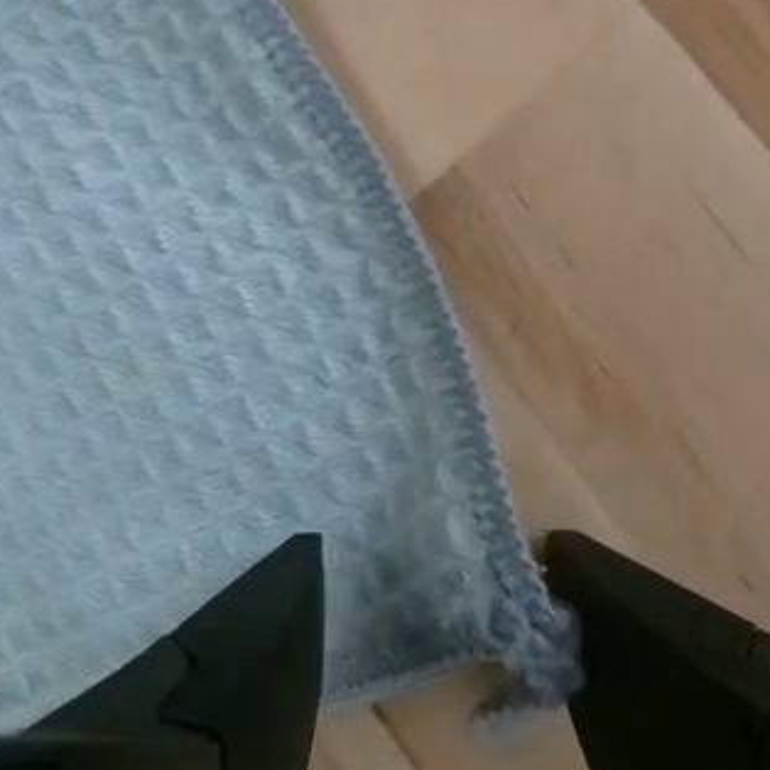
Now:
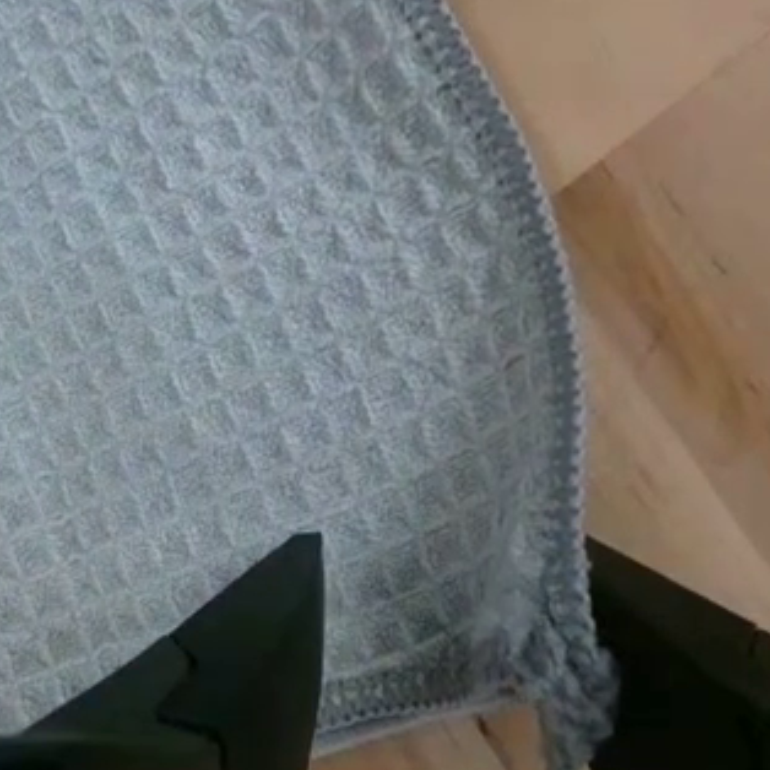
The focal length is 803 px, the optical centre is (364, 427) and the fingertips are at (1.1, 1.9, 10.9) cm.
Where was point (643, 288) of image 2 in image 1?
[500, 282]
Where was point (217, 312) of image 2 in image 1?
[105, 327]
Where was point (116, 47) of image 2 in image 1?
out of view
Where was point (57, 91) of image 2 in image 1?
out of view
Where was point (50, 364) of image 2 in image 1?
out of view
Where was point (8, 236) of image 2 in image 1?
out of view
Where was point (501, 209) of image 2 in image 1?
[363, 217]
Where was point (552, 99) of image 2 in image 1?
[405, 102]
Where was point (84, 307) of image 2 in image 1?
out of view
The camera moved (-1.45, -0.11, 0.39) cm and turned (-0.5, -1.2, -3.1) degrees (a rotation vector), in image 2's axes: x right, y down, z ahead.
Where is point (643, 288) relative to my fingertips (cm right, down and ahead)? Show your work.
Match in image 1: (500, 282)
Lens distortion: small
Without the rotation = (500, 282) rotated by (0.5, 1.2, 3.1) degrees = (525, 282)
Shift in x = 525 − 643 = -118 px
Pixels from centre = 525 − 364 = 161 px
Depth = (focal length × move right − pixels from centre × move ahead) / shift = (803 × (-1.45) − 161 × 0.39) / (-118) = (-1164.35 − 62.79) / (-118) = -1227.14 / (-118) = 10.4 cm
Right of the camera = (x − centre x) × depth / focal length = (643 − 364) × 10.4 / 803 = 3.6 cm
Down from the camera = (y − centre y) × depth / focal length = (288 − 427) × 10.4 / 803 = -1.8 cm
From the fingertips = (right, down, depth) − fingertips = (3.6, -1.8, 10.4) − (1.1, 1.9, 10.9) = (2.5, -3.7, -0.5) cm
Is that point where the fingertips would close? no
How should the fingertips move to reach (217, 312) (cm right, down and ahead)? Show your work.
Match in image 1: (105, 327)
Lens distortion: small
Without the rotation = (105, 327) rotated by (0.5, 1.2, 3.1) degrees = (129, 307)
Shift in x = 129 − 217 = -88 px
Pixels from centre = 129 − 364 = -235 px
Depth = (focal length × move right − pixels from centre × move ahead) / shift = (803 × (-1.45) − (-235) × 0.39) / (-88) = (-1164.35 − (-91.65)) / (-88) = -1072.7 / (-88) = 12.2 cm
Right of the camera = (x − centre x) × depth / focal length = (217 − 364) × 12.2 / 803 = -2.2 cm
Down from the camera = (y − centre y) × depth / focal length = (312 − 427) × 12.2 / 803 = -1.7 cm
From the fingertips = (right, down, depth) − fingertips = (-2.2, -1.7, 12.2) − (1.1, 1.9, 10.9) = (-3.3, -3.6, 1.3) cm
Is that point where the fingertips would close? no
